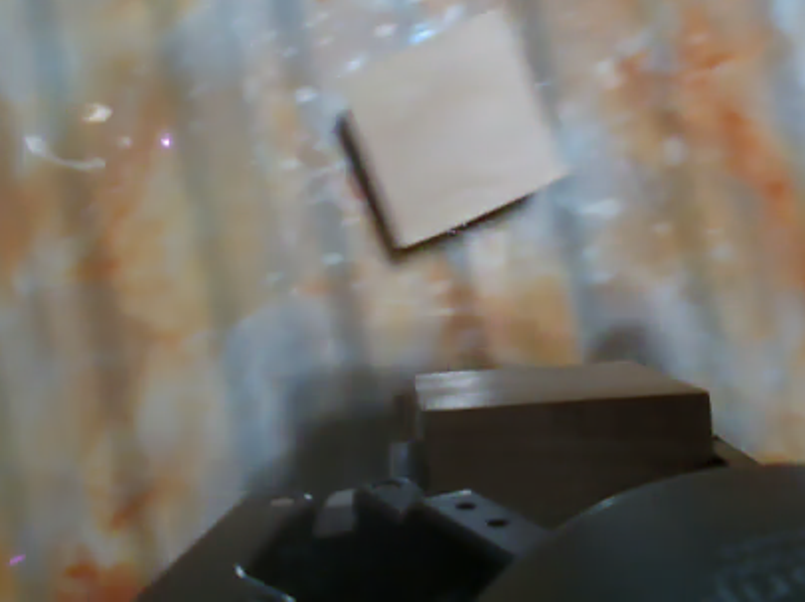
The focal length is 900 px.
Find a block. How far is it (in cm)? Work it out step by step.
Position in the image: (452, 134)
Endpoints: (364, 164), (535, 93)
Size in pixels = sqrt((535 - 364)^2 + (164 - 93)^2) = 185 px
Physical size: about 5.8 cm
Depth = focal length * physical size / size in pixels = 900 * 5.8 / 185 = 28.2 cm
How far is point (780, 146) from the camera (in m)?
0.349
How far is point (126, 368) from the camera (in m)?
0.342
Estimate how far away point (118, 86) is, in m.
0.341
